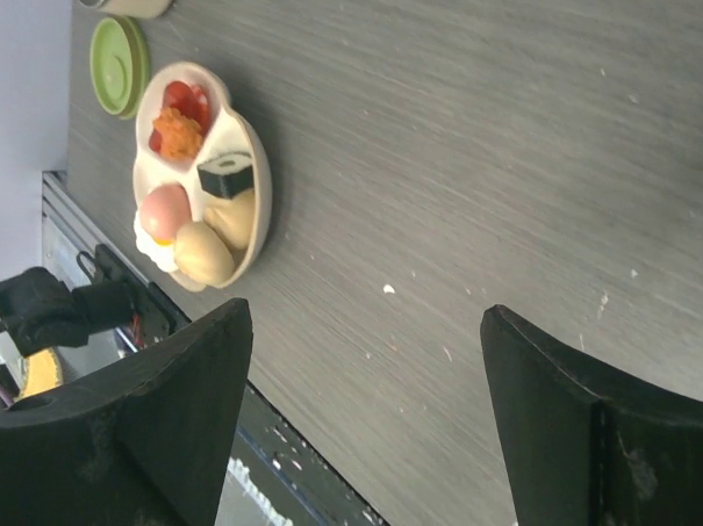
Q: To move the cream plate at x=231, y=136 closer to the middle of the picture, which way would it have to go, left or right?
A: right
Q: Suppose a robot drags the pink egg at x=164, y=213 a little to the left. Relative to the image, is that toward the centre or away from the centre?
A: away from the centre
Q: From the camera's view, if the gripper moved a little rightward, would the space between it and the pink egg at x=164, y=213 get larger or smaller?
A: larger
